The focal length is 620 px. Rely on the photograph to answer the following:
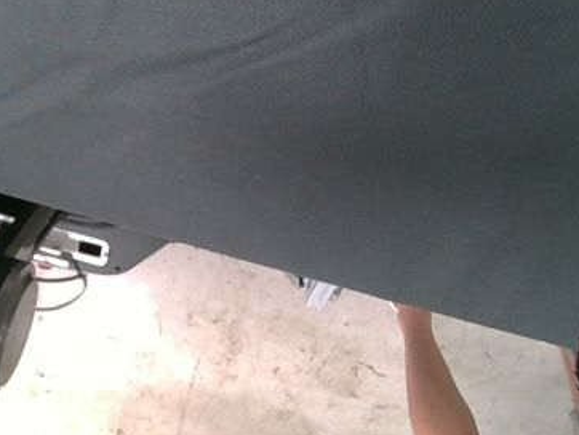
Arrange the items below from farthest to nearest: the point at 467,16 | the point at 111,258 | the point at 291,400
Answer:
the point at 291,400 → the point at 111,258 → the point at 467,16

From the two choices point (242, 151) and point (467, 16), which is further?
point (242, 151)

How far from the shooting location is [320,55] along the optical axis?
18.3cm

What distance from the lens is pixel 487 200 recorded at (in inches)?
8.51

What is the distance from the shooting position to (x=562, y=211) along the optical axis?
21.8cm

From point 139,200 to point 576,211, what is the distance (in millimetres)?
151

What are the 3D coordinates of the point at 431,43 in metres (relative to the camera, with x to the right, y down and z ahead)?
(0.041, -0.050, 0.181)

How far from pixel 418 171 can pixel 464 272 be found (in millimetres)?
51

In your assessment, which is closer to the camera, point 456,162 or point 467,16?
point 467,16

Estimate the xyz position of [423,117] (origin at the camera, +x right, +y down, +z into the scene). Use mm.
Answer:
(41, -31, 196)

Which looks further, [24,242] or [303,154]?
[24,242]

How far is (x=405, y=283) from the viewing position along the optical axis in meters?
0.243

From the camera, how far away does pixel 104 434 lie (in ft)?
6.096

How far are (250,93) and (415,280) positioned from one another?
100mm

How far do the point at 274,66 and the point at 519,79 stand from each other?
0.072 m

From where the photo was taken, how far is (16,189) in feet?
0.712

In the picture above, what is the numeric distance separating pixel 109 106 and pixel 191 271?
124.0cm

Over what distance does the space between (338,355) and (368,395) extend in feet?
0.592

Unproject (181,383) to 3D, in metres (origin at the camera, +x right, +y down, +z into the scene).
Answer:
(-0.296, 0.452, 1.680)

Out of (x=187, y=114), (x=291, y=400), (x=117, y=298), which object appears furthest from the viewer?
(x=291, y=400)

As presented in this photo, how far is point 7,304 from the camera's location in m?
0.483

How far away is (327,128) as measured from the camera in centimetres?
20.0

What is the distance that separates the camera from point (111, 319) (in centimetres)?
152.7
